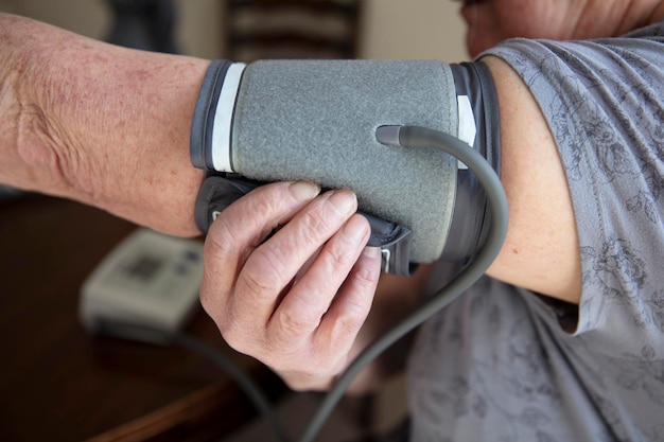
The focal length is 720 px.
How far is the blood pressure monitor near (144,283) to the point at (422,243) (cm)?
29.2cm
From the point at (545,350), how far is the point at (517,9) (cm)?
20.3cm
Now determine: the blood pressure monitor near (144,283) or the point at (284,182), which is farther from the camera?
the blood pressure monitor near (144,283)
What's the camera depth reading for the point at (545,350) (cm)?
43.7cm
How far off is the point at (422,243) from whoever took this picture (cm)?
36.2cm
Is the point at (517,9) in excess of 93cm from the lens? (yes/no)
no
